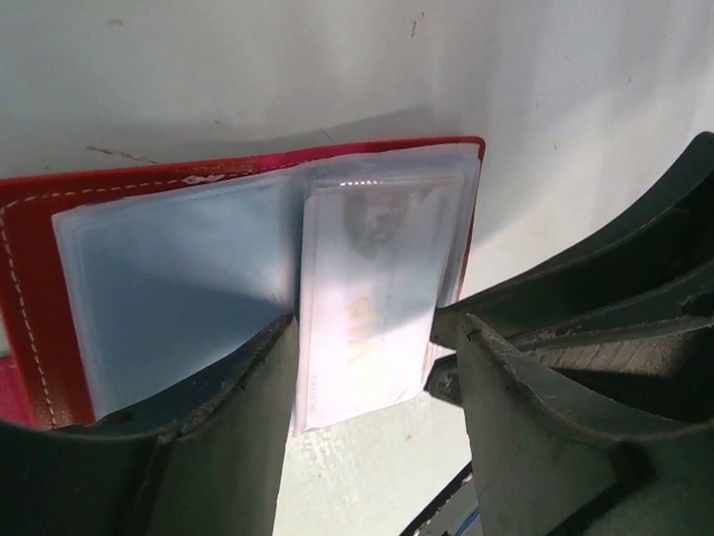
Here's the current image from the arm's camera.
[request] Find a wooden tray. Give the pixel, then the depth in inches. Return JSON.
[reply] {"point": null, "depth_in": null}
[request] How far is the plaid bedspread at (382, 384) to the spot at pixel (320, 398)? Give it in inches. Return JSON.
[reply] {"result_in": null}
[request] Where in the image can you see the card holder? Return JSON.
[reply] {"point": [12, 246]}
